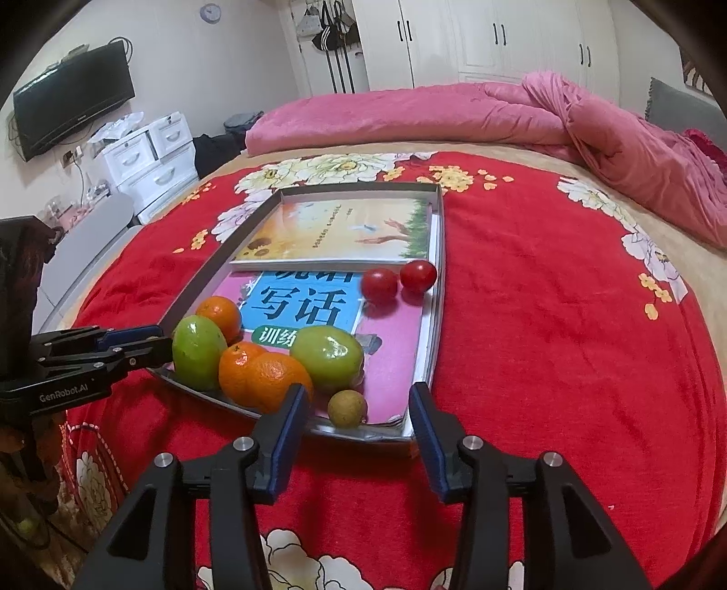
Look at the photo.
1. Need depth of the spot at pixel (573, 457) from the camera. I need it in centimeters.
11.3cm
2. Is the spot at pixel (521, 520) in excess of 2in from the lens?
yes
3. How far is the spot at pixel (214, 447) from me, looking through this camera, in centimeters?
15.9cm
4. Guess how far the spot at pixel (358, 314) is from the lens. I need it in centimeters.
21.6cm
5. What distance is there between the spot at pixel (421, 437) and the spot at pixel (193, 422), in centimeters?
17.2cm
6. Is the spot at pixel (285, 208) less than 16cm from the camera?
no
